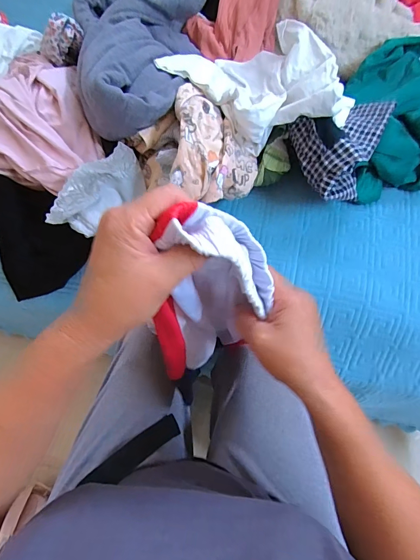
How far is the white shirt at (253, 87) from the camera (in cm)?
63.8
